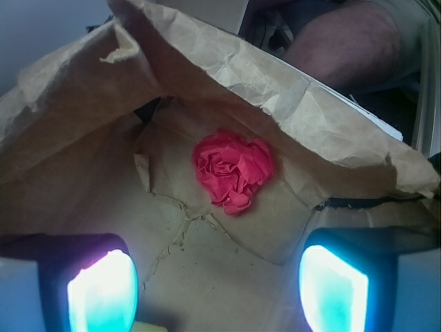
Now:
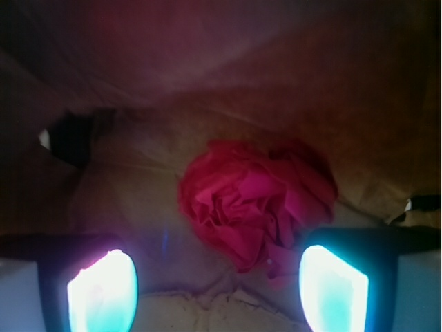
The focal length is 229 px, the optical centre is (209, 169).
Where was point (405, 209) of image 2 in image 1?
[324, 204]
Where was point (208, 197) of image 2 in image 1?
[206, 155]
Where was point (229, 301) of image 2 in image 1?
[202, 219]
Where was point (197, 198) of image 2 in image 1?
[201, 154]
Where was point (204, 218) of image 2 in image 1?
[202, 166]
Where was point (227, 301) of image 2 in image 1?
[201, 219]
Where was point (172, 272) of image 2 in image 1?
[177, 193]
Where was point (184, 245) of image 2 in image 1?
[188, 181]
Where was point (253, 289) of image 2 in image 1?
[217, 217]
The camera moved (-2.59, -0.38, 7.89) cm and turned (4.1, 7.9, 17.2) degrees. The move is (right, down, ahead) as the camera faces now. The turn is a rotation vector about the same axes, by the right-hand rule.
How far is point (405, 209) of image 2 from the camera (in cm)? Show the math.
Match in image 1: (324, 204)
Lens distortion: too large to triangulate
Depth by eye ≈ 10.4 cm
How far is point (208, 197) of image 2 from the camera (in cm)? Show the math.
Match in image 1: (206, 155)
Lens distortion: small
With the camera's turn undone = (206, 155) rotated by (-4.1, -7.9, -17.2) degrees = (173, 177)
Parallax in x = 173 - 208 = -35 px
Pixels from centre = 173 - 209 = -36 px
Depth = (focal length · move right - pixels from centre · move ahead) / parallax = (229 · (-2.59) - (-36) · 7.89) / (-35) = (-593.11 - (-284.04)) / (-35) = -309.07 / (-35) = 8.8 cm
